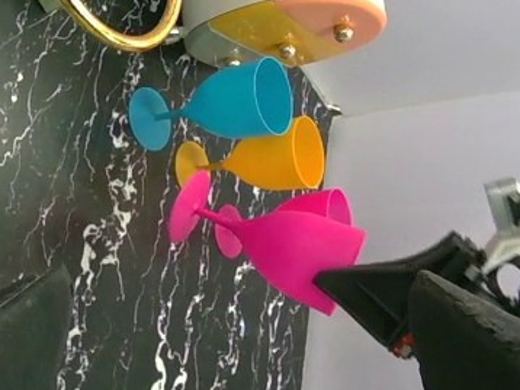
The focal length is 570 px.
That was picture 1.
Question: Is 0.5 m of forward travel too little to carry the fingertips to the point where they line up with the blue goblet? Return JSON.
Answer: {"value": false}

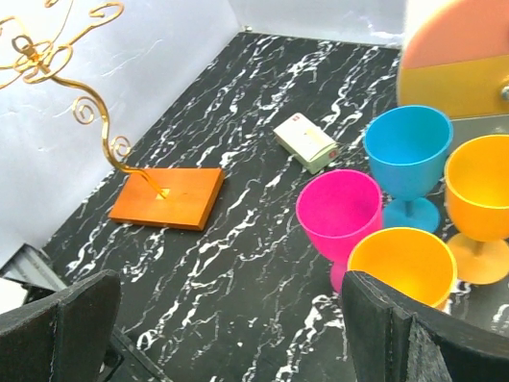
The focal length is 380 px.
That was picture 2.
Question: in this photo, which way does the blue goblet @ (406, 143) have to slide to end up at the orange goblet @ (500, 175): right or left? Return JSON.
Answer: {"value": "right"}

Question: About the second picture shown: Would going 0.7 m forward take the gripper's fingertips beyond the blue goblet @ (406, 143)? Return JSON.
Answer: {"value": true}

